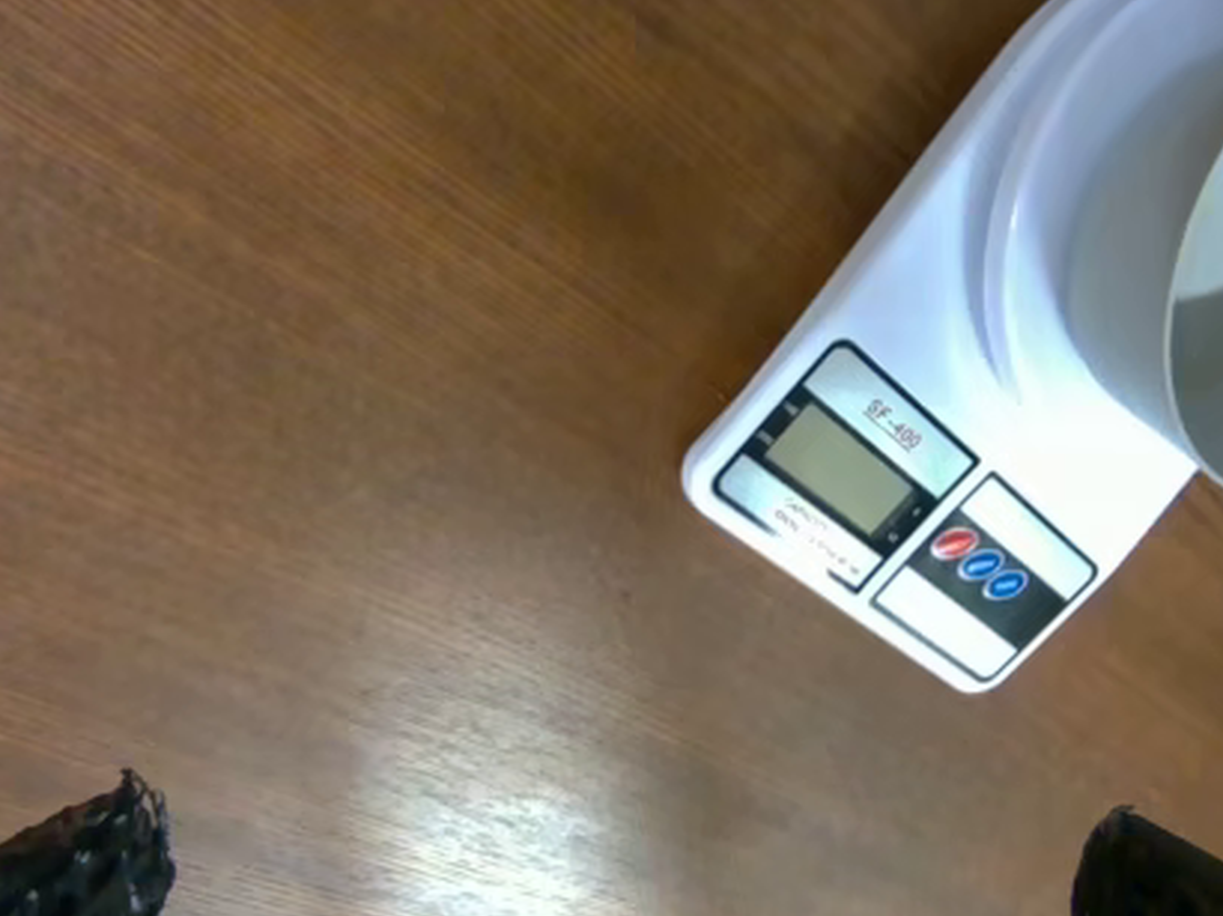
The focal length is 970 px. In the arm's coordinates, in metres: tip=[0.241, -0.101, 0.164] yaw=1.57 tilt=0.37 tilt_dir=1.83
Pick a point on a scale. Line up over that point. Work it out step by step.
Scale: pixel (929, 472)
Going straight down, the gripper lands at: (393, 412)
Offset right in the image: about 0.153 m
Offset up in the image: about -0.025 m
Image right, in the arm's axes = (cos(yaw), sin(yaw)) = (cos(1.57), sin(1.57)) = (0.001, 1.000)
Image up, in the arm's axes = (-sin(yaw), cos(yaw)) = (-1.000, 0.001)
Move = offset right * image right + offset up * image up = 0.153 * (0.001, 1.000) + (-0.025) * (-1.000, 0.001) = (0.025, 0.153) m
Target = tip + move = (0.241, -0.101) + (0.025, 0.153) = (0.266, 0.052) m
Distance to move = sqrt(0.025^2 + 0.153^2) = 0.155 m
Lined up already (within 0.02 m)? 0.155 >= 0.02, so no
